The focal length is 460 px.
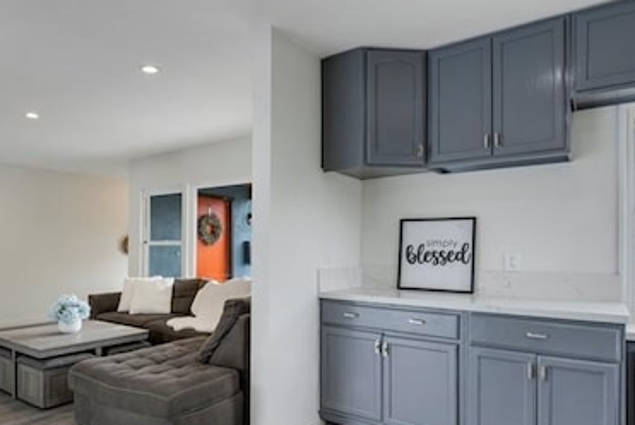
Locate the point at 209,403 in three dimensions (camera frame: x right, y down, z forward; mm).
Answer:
(-646, 1127, 2566)

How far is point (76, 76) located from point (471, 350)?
3.35m

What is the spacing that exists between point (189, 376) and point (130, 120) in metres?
2.99

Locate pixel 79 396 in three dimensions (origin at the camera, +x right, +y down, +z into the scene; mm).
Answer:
(-1548, 1194, 2722)

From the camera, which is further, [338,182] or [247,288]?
[247,288]

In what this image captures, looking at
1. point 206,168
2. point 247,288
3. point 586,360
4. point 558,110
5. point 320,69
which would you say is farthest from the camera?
point 206,168

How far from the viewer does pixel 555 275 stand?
117 inches

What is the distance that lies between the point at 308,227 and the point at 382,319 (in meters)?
0.76

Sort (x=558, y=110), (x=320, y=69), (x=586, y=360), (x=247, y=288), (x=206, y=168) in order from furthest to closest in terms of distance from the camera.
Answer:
(x=206, y=168) > (x=247, y=288) > (x=320, y=69) > (x=558, y=110) > (x=586, y=360)

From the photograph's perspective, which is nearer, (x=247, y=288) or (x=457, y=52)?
(x=457, y=52)

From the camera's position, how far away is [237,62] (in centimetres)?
329

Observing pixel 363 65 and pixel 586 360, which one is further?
pixel 363 65

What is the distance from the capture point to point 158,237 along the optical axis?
21.0 feet

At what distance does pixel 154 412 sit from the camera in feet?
7.74

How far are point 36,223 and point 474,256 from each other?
6714mm

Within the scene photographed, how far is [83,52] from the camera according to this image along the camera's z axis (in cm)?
299

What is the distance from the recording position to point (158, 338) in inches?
172

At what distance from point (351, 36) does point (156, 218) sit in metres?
4.48

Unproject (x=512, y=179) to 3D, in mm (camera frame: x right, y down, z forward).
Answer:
(1239, -204, 3174)

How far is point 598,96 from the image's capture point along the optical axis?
2727 mm

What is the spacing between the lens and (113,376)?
2.59 meters

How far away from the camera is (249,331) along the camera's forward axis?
2856mm

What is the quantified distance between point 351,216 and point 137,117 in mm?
2477
